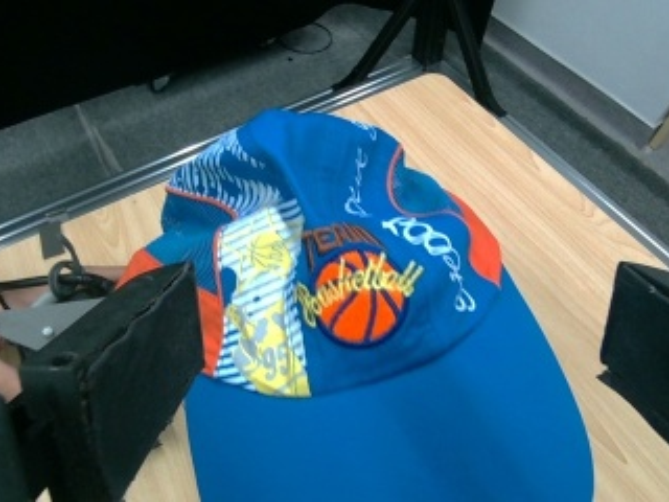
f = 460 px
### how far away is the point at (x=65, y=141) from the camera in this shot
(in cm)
approx. 143.0 centimetres

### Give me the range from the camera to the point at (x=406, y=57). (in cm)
approx. 161.2 centimetres

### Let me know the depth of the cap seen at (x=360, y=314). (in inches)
approx. 6.0 inches

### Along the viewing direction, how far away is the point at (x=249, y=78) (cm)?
approx. 157.8 centimetres

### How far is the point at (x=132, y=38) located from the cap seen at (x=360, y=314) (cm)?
approx. 147.1 centimetres

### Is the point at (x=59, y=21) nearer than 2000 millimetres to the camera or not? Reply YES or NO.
YES

